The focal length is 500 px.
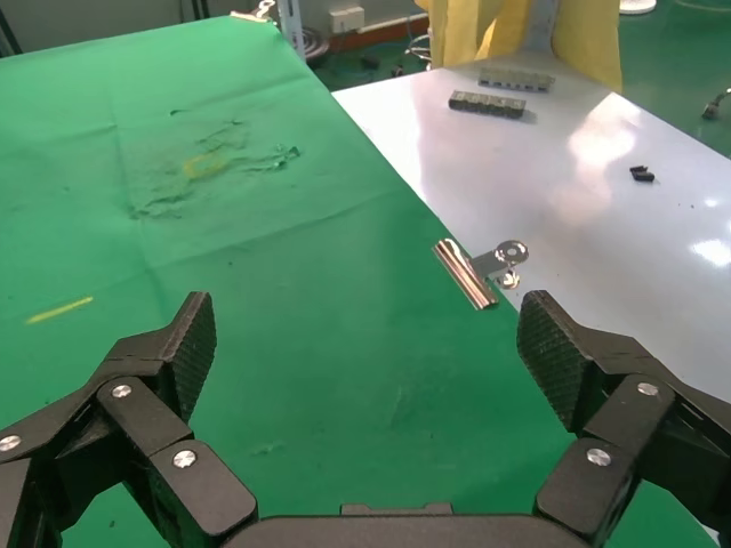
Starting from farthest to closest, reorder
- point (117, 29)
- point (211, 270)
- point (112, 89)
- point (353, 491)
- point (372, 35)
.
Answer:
1. point (372, 35)
2. point (117, 29)
3. point (112, 89)
4. point (211, 270)
5. point (353, 491)

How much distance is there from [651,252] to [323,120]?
1.333 ft

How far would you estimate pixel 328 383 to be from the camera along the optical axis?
0.343 meters

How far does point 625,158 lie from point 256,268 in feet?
1.857

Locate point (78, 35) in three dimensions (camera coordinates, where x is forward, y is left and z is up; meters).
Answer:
(2.122, 1.265, 1.049)

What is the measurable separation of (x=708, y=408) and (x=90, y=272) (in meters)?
0.442

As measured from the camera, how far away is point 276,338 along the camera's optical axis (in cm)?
36.9

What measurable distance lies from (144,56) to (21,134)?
22.3cm

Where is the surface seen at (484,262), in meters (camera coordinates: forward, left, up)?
(0.416, -0.098, 0.010)

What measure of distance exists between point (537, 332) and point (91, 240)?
0.428 m

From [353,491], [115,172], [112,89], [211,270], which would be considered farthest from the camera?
[112,89]

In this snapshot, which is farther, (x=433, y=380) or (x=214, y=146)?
(x=214, y=146)

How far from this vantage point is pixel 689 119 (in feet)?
7.027

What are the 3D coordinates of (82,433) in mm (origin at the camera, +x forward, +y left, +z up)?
(94, 56, -31)

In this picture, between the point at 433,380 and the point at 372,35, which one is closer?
the point at 433,380

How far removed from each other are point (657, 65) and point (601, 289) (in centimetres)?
246.9

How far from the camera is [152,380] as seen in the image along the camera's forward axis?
108 millimetres

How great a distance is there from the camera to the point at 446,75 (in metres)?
0.888

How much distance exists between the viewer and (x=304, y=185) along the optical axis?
1.621 feet

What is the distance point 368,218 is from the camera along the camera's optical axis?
1.504 feet

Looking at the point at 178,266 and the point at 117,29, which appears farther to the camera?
the point at 117,29

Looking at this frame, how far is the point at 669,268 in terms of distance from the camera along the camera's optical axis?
0.568 metres

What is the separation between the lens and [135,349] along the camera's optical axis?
0.383ft
